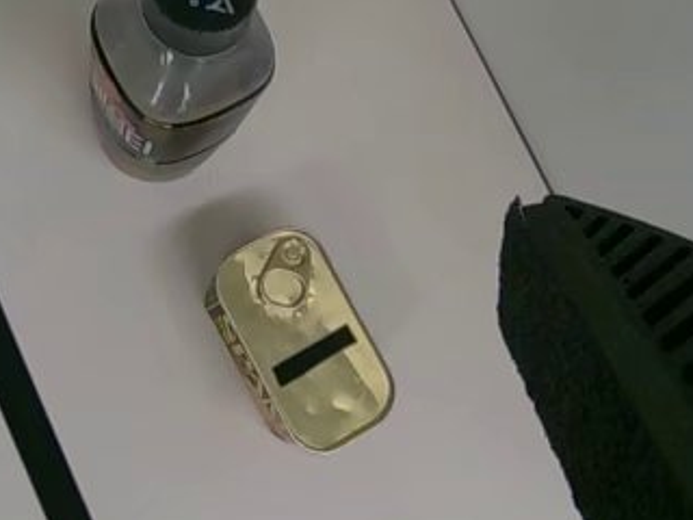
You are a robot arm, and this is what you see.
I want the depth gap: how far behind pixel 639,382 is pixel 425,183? 0.401 m
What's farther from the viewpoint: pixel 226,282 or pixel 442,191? pixel 442,191
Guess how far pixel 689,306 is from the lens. 0.090 m
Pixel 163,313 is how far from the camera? 0.425 m
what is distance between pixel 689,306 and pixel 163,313 0.359 m
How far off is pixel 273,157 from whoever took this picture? 0.457 m
